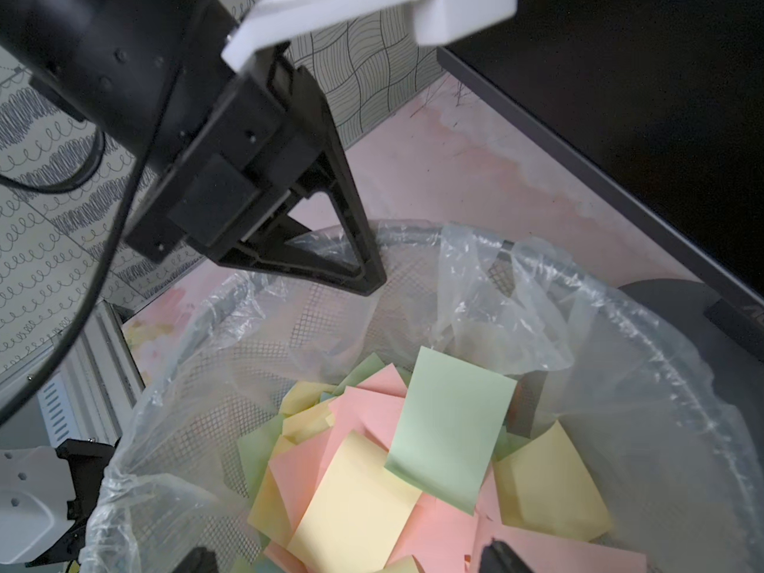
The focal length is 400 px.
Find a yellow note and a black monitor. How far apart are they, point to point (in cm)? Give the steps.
Yellow note: pixel (362, 502), depth ≈ 23.9 cm
Black monitor: pixel (727, 113), depth ≈ 19.5 cm
Gap across the image ≈ 26.6 cm
Depth gap = 23.9 − 19.5 = 4.4 cm
Straight-line distance = √(gap across the image² + depth gap²) = √(26.6² + 4.4²) = 27.0 cm
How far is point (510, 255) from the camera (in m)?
0.178
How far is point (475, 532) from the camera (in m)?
0.219
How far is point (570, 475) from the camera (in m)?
0.211
